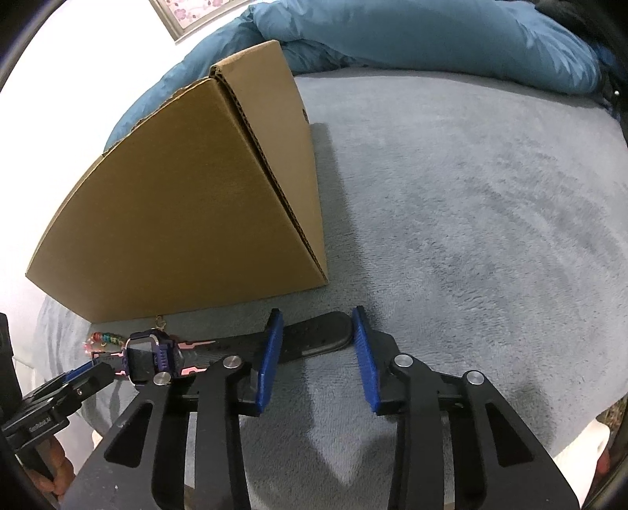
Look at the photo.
If I'm looking through this camera, how far away is pixel (484, 175)?
(1) 7.8 cm
(2) 4.5 cm
(3) 13.7 cm
(4) 24.0 cm
(3) 13.7 cm
At what distance from the camera does pixel (163, 375) appear?
(1) 6.4 cm
(2) 12.1 cm
(1) 6.4 cm
Compute the depth of pixel (400, 354) in camera coordinates.
(1) 12.9 cm
(2) 20.1 cm
(3) 31.2 cm
(4) 8.3 cm
(4) 8.3 cm
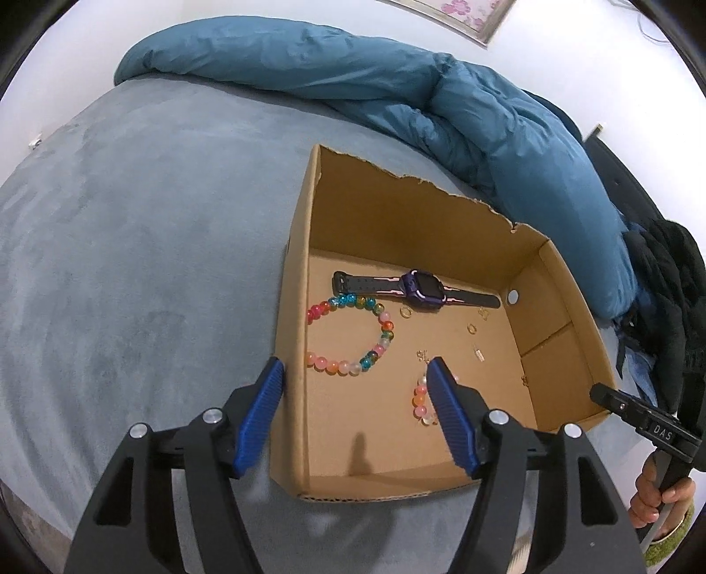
If I'm looking through this camera, how far away is pixel (183, 112)?
(1) 320.5 cm
(2) 149.5 cm
(3) 32.5 cm
(4) 69.8 cm
(3) 32.5 cm
At what distance from the camera does pixel (214, 446) appear?
(1) 6.0 cm
(2) 8.6 cm
(1) 6.0 cm
Compute the depth of pixel (185, 420) in camera coordinates.
(1) 4.1 cm
(2) 7.7 cm
(3) 2.2 cm
(4) 14.3 cm
(4) 14.3 cm
